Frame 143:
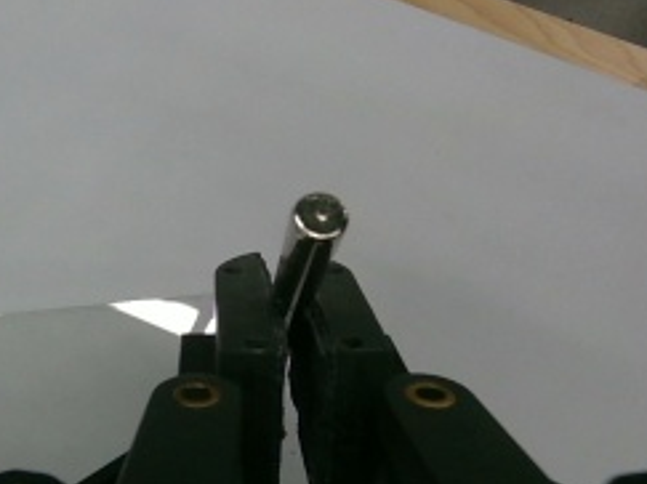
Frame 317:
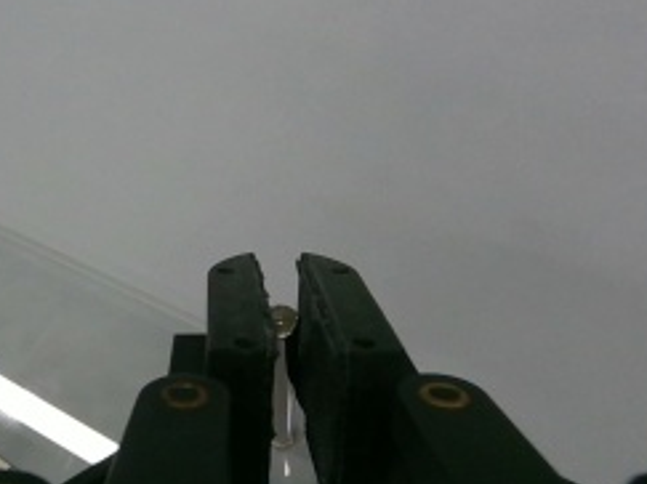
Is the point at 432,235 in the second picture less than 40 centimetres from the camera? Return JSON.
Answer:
{"result": true}
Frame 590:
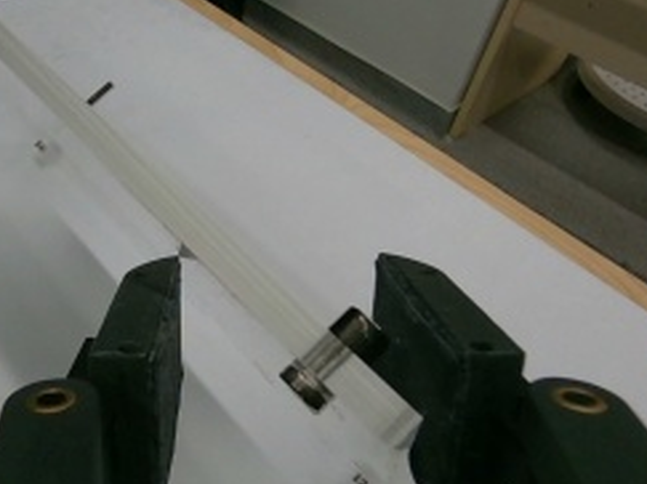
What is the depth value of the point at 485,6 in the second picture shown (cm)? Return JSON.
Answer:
{"result_cm": 19.6}
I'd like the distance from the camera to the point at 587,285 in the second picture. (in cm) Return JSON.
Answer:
{"result_cm": 16.0}
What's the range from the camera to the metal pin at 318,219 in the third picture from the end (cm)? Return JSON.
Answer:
{"result_cm": 7.7}
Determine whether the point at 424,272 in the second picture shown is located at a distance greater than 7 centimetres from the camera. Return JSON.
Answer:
{"result": true}
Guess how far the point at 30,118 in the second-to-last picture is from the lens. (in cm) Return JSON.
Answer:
{"result_cm": 18.2}
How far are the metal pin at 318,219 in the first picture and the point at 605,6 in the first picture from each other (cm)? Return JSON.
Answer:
{"result_cm": 142.1}
